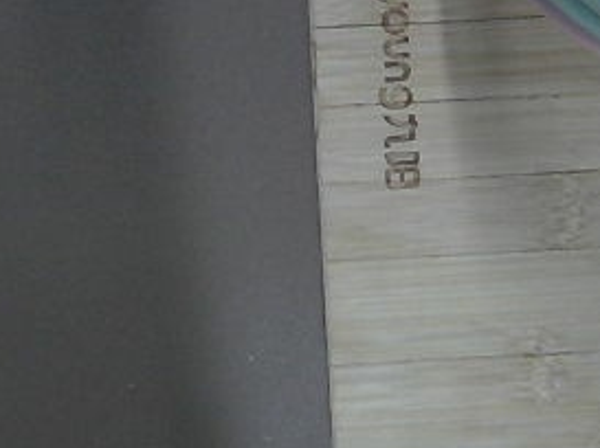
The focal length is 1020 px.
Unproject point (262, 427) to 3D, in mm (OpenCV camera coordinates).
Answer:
(-11, 61, 311)

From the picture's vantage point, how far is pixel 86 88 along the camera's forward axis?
29.7cm

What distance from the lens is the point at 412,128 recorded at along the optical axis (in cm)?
28.6

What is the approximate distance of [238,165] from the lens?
0.299 meters

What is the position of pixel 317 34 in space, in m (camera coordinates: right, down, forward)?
(0.005, -0.054, 0.283)

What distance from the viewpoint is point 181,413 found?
0.311 metres

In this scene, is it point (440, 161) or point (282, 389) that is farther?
point (282, 389)

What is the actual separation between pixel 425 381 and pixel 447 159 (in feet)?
0.213

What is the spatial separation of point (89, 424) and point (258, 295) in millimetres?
64

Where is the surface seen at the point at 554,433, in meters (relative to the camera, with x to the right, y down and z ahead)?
(0.074, 0.061, 0.300)

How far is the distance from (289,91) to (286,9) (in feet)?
0.078

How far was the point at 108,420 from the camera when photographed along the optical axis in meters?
0.312

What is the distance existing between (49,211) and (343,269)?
0.291ft

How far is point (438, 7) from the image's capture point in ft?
0.921

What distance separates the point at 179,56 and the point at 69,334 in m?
0.089

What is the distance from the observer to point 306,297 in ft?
0.998

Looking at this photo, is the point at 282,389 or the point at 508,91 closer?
the point at 508,91

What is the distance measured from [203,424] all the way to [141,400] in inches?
0.78

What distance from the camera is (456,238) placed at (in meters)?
0.291

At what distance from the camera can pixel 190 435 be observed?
0.312m
